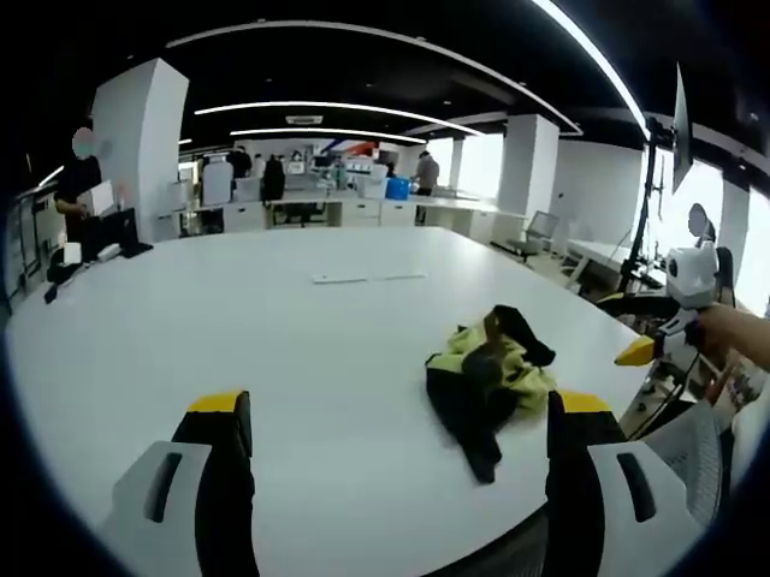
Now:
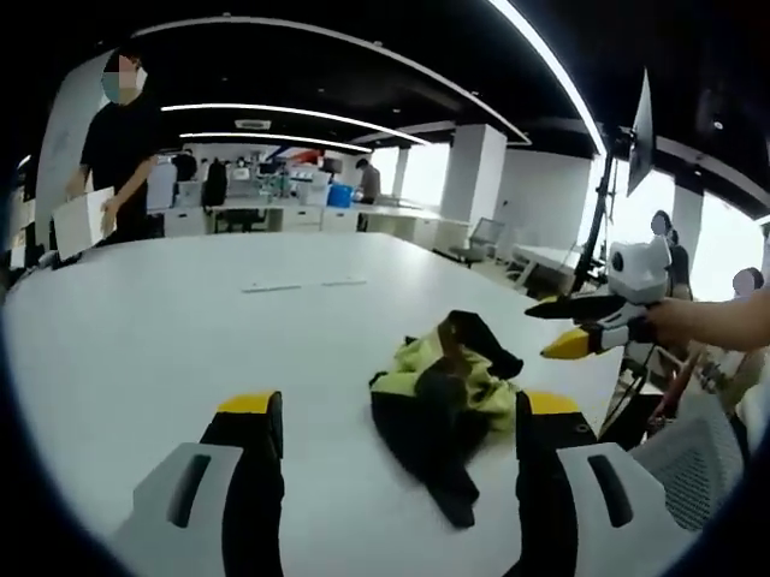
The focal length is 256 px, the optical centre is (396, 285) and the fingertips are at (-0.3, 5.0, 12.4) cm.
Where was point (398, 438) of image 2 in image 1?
[445, 406]
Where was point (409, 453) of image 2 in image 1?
[452, 419]
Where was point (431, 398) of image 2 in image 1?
[472, 376]
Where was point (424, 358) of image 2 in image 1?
[470, 343]
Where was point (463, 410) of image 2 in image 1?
[498, 388]
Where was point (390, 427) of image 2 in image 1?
[439, 397]
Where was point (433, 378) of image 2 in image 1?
[477, 359]
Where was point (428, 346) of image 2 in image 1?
[475, 334]
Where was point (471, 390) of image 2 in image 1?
[506, 371]
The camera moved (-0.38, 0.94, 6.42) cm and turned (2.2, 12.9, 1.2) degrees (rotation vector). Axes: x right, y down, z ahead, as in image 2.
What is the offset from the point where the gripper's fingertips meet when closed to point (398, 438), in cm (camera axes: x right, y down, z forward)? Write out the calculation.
In image 1: (445, 406)
Lens distortion: too large to triangulate
Estimated depth ≈ 21.1 cm
Right of the camera ≈ 0.3 cm
Down from the camera ≈ 14.4 cm
From the fingertips = (right, down, depth) − fingertips = (0.3, 14.4, 21.1) − (-0.3, 5.0, 12.4) = (0.6, 9.4, 8.7) cm
Between the fingers? no
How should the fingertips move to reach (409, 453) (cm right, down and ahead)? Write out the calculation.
In image 1: (452, 419)
Lens distortion: too large to triangulate
Estimated depth ≈ 19.6 cm
Right of the camera ≈ 1.2 cm
Down from the camera ≈ 15.3 cm
From the fingertips = (right, down, depth) − fingertips = (1.2, 15.3, 19.6) − (-0.3, 5.0, 12.4) = (1.5, 10.3, 7.2) cm
Between the fingers? no
